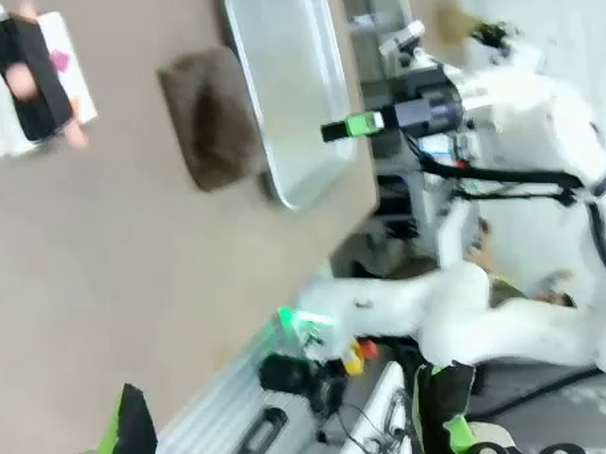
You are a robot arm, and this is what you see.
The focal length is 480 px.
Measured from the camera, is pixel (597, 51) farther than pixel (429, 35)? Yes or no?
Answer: Yes
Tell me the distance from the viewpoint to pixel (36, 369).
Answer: About 374 millimetres
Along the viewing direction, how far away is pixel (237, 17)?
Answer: About 642 millimetres
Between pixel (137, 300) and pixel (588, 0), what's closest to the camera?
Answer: Pixel (137, 300)
